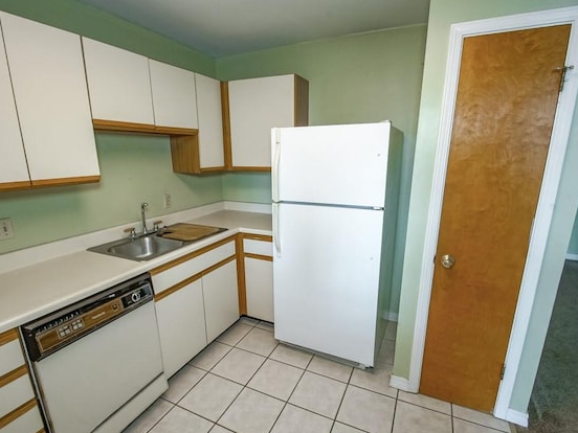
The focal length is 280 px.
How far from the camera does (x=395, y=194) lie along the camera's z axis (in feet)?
6.88

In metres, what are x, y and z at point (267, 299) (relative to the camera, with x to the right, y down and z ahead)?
(-0.18, 0.72, 2.45)

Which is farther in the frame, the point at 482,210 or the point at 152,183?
the point at 152,183

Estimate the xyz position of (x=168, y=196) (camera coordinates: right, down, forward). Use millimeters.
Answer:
(-1061, -181, 2497)

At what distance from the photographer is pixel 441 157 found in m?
1.50

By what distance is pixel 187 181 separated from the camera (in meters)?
2.68

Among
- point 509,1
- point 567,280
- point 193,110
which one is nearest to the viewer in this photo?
point 509,1

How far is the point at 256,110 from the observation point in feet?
8.15

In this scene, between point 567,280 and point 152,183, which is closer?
point 152,183

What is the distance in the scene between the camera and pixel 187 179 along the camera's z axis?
2678mm

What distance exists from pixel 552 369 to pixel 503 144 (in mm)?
1810

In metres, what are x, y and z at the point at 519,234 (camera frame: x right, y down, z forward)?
(1.19, 0.09, 1.42)

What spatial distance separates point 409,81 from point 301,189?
4.23 ft

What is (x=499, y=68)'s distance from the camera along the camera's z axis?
1.32 metres

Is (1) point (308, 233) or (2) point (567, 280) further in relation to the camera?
(2) point (567, 280)

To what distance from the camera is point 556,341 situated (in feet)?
7.53

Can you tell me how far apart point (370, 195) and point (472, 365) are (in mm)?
1192

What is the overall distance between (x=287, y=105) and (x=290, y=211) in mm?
985

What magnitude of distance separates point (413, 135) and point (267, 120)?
1.23 metres

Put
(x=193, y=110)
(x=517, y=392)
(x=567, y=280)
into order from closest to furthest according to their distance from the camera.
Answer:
(x=517, y=392) < (x=193, y=110) < (x=567, y=280)

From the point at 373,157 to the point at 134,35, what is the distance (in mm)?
1979

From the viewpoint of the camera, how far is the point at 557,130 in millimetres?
1272

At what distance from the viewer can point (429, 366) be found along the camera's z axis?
177 centimetres
